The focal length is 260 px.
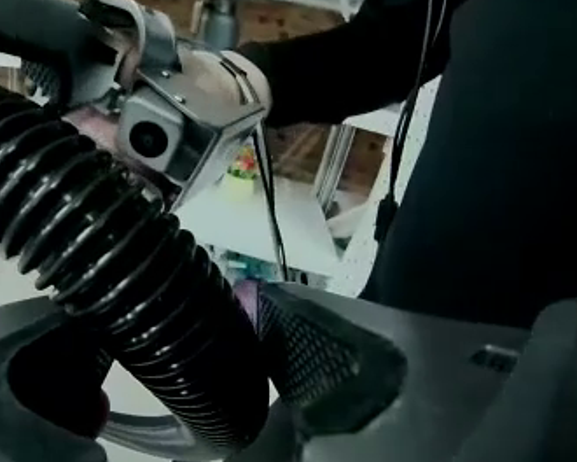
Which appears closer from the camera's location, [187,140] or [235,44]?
[187,140]

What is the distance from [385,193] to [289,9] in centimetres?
95.9

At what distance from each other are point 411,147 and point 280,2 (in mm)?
924

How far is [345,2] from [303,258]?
3.552 ft

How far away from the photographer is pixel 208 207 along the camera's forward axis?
0.941m

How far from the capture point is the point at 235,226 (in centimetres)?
90.4

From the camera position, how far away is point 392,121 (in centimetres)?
66.5

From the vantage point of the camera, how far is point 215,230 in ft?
2.823

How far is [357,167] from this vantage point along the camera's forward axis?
1.428m

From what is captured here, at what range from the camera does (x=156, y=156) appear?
107 millimetres

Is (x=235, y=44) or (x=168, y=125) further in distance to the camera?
(x=235, y=44)

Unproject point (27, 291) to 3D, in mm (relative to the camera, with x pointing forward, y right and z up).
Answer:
(877, -1172, -386)

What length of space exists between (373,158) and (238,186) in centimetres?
77.8

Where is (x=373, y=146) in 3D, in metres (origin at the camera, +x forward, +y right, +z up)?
(1.380, 0.454, 0.414)

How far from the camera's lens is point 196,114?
0.330 ft

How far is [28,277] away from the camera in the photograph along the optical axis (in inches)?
36.34
